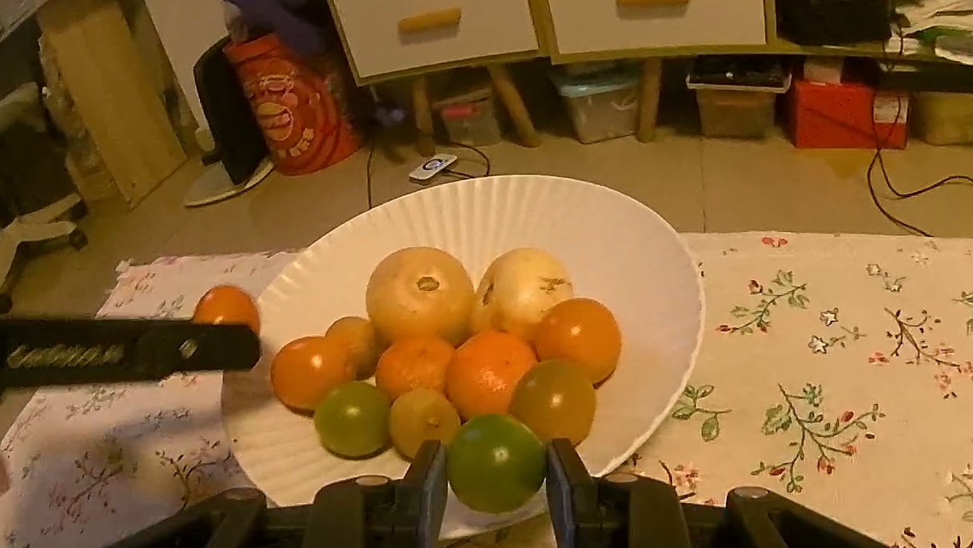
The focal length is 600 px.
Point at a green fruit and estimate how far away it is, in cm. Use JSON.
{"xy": [498, 464], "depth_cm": 13.7}
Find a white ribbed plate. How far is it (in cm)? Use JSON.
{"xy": [660, 270], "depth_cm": 24.5}
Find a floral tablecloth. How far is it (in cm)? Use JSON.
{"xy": [900, 374], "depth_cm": 20.8}
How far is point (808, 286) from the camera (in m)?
0.260
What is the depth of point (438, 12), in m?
0.945
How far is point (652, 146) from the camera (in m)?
1.044
